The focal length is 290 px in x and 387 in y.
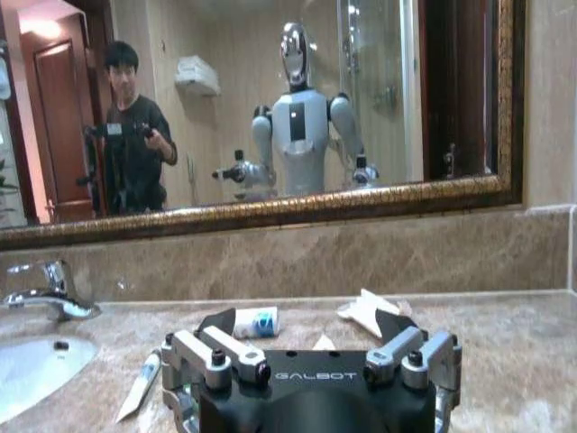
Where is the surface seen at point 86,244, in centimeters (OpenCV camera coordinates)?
(-57.8, 4.8, 82.2)

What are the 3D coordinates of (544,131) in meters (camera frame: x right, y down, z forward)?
(0.473, -0.127, 0.543)

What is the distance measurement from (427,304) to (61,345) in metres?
0.819

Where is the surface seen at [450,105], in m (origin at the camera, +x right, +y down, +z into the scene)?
(0.799, -0.441, 1.466)

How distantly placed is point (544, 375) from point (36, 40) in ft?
10.610

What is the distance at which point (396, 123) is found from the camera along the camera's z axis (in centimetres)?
271.7

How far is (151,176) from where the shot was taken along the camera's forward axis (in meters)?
1.846

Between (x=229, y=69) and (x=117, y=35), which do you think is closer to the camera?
(x=117, y=35)

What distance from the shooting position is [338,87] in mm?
2645

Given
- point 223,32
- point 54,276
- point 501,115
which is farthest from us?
point 223,32

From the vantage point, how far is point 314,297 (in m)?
0.664

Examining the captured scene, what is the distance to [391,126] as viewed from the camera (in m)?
2.734

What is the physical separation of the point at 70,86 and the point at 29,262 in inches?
73.20

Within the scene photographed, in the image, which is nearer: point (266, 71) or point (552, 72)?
point (552, 72)

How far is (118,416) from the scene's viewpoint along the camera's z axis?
1.309 ft

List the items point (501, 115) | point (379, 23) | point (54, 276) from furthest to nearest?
1. point (379, 23)
2. point (54, 276)
3. point (501, 115)

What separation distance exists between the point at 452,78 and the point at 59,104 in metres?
2.733

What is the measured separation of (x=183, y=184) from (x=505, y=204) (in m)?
2.354

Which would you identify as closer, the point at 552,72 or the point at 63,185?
the point at 552,72

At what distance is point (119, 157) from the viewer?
5.492 feet

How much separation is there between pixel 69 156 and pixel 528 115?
2794 millimetres

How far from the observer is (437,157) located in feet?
5.075

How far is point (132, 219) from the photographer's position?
748 mm
